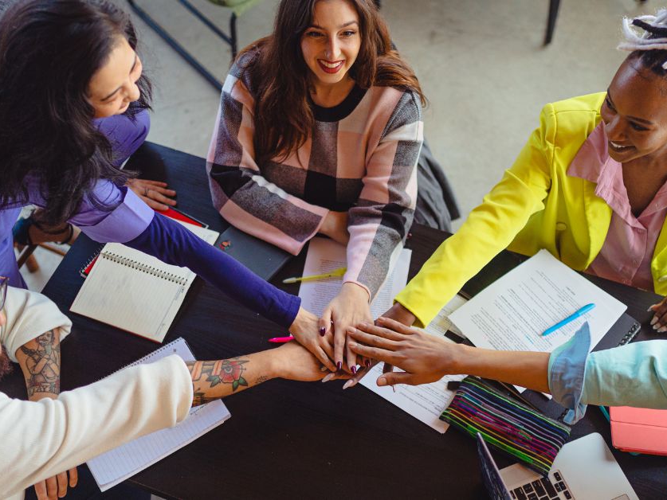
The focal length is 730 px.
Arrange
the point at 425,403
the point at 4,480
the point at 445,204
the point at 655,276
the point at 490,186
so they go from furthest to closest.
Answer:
the point at 490,186 → the point at 445,204 → the point at 655,276 → the point at 425,403 → the point at 4,480

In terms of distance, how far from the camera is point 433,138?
10.3 ft

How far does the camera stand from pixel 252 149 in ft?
6.01

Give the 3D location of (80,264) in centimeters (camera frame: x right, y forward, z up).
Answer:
(-59, 172, -3)

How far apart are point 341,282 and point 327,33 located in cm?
56

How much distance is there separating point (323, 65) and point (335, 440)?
82 cm

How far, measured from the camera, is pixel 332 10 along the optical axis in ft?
5.24

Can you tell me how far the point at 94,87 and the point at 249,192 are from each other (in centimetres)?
50

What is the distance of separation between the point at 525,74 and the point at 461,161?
627 millimetres

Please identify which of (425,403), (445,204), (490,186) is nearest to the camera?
(425,403)

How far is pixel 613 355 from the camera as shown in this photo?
1409 mm

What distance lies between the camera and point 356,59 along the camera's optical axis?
1701 millimetres

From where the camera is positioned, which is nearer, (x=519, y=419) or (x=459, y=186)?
(x=519, y=419)

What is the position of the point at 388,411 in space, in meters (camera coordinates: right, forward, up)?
(0.11, 1.49, -0.33)

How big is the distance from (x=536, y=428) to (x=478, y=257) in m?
0.41

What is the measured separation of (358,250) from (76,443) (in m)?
0.71

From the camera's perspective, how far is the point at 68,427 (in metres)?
1.31

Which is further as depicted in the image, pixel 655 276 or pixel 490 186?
pixel 490 186

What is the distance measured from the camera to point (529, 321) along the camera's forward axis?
1575 mm

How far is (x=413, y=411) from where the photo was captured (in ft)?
4.86

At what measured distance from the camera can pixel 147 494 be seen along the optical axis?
178 cm

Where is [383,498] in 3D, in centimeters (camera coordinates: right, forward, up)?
(10, 138, -47)

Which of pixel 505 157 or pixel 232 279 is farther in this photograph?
pixel 505 157
